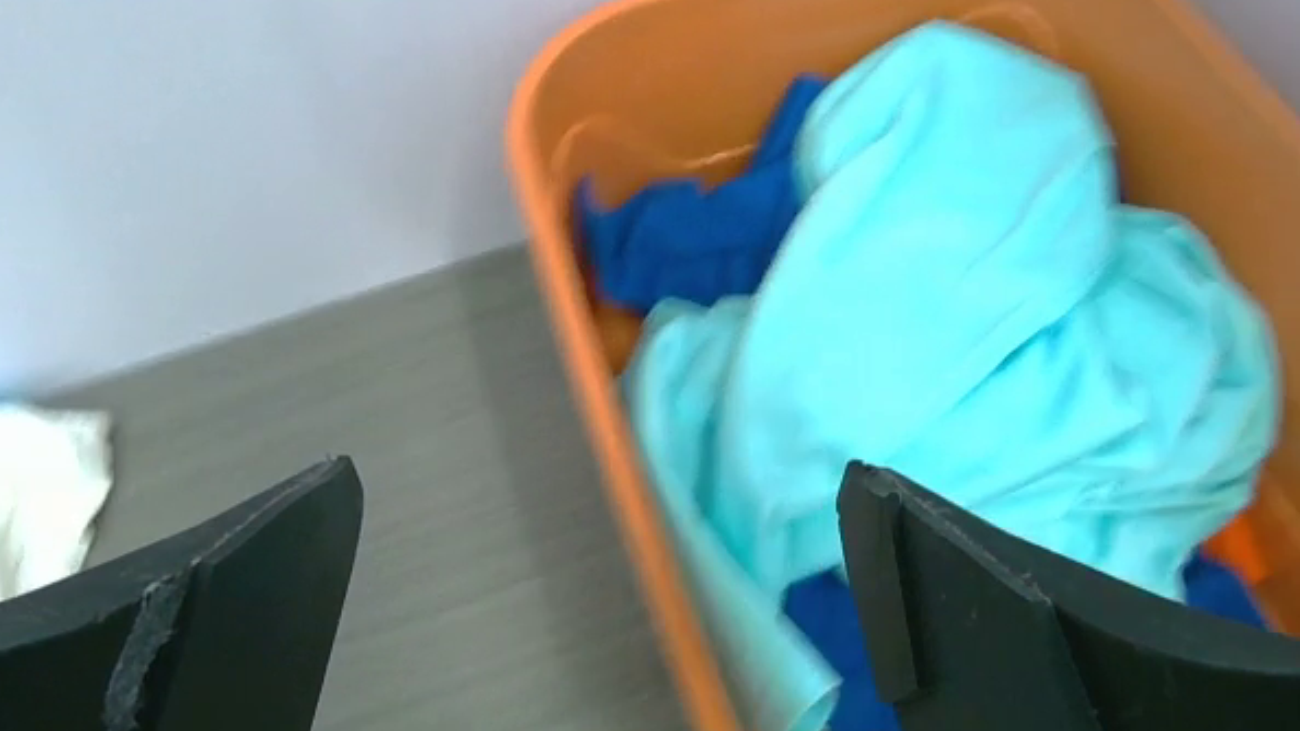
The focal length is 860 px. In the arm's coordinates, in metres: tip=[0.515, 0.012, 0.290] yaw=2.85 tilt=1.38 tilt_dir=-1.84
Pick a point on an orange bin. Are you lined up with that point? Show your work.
Orange bin: at (659, 86)
Where the gripper would land, going straight down: (655, 718)
Gap right in the image ~ 0.009 m
Gap up in the image ~ 0.254 m
Image right, in the arm's axes = (cos(yaw), sin(yaw)) = (cos(2.85), sin(2.85)) = (-0.958, 0.287)
Image up, in the arm's axes = (-sin(yaw), cos(yaw)) = (-0.287, -0.958)
Move = gap right * image right + gap up * image up = 0.009 * (-0.958, 0.287) + 0.254 * (-0.287, -0.958) = (-0.082, -0.241) m
New position = tip + move = (0.515, 0.012) + (-0.082, -0.241) = (0.433, -0.229) m
Distance to move = sqrt((-0.082)**2 + (-0.241)**2) = 0.255 m
Lined up (within 0.02 m)? 0.255 >= 0.02, so no
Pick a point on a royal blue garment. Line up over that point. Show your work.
Royal blue garment: at (692, 244)
Where the gripper would land, going straight down: (655, 718)
Gap right in the image ~ 0.023 m
Gap up in the image ~ 0.202 m
Image right, in the arm's axes = (cos(yaw), sin(yaw)) = (cos(2.85), sin(2.85)) = (-0.958, 0.287)
Image up, in the arm's axes = (-sin(yaw), cos(yaw)) = (-0.287, -0.958)
Move = gap right * image right + gap up * image up = 0.023 * (-0.958, 0.287) + 0.202 * (-0.287, -0.958) = (-0.080, -0.187) m
New position = tip + move = (0.515, 0.012) + (-0.080, -0.187) = (0.435, -0.175) m
Distance to move = sqrt((-0.080)**2 + (-0.187)**2) = 0.203 m
Lined up to begin with (within 0.02 m)? 0.203 >= 0.02, so no
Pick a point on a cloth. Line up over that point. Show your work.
Cloth: at (12, 480)
Where the gripper would land, going straight down: (655, 718)
Gap right in the image ~ -0.314 m
Gap up in the image ~ 0.103 m
Image right, in the arm's axes = (cos(yaw), sin(yaw)) = (cos(2.85), sin(2.85)) = (-0.958, 0.287)
Image up, in the arm's axes = (-sin(yaw), cos(yaw)) = (-0.287, -0.958)
Move = gap right * image right + gap up * image up = -0.314 * (-0.958, 0.287) + 0.103 * (-0.287, -0.958) = (0.271, -0.189) m
New position = tip + move = (0.515, 0.012) + (0.271, -0.189) = (0.786, -0.177) m
Distance to move = sqrt(0.271**2 + (-0.189)**2) = 0.330 m
Lined up to begin with (within 0.02 m)? 0.330 >= 0.02, so no
